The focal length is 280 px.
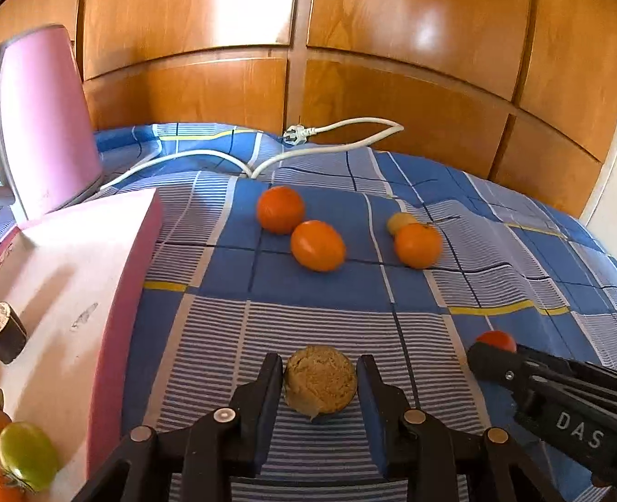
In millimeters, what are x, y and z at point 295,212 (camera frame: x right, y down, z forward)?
(-10, -31, 221)

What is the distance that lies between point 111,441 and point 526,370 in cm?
18.6

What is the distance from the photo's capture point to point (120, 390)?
0.329 feet

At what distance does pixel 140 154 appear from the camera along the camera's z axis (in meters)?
0.374

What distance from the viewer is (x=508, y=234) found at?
0.953ft

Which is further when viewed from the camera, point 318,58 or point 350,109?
point 350,109

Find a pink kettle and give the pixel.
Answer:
(41,120)

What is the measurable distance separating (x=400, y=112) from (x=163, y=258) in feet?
1.313

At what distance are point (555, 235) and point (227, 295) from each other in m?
0.476

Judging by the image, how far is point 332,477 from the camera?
3.53 inches

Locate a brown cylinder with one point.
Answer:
[3,339]

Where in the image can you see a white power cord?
[345, 147]

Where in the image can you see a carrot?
[0,482]

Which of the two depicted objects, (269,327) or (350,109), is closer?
(269,327)

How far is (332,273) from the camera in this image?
0.200 metres

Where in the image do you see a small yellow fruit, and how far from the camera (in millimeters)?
(402, 221), 239 millimeters

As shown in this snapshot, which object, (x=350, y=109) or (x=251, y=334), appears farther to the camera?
(x=350, y=109)

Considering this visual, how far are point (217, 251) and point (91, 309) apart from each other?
0.103m

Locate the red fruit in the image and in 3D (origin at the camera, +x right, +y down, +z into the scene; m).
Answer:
(497, 340), at (0.112, 0.050, 0.133)

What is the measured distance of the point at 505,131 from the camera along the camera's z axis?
40.0cm

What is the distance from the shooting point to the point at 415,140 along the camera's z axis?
426 mm

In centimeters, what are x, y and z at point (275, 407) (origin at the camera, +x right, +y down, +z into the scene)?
(-1.2, 5.6, 9.0)

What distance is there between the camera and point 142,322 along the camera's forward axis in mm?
143
